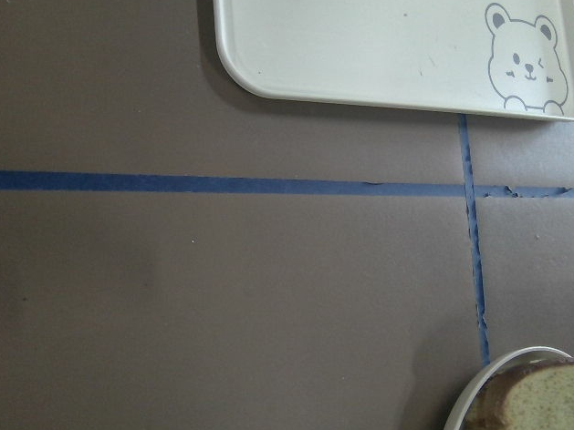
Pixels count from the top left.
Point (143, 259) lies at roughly 239 mm from the camera.
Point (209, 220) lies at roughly 257 mm from the camera.
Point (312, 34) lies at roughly 301 mm from the camera.
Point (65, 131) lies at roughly 229 mm from the camera.
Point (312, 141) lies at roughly 294 mm from the camera.
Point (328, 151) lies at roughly 299 mm from the camera.
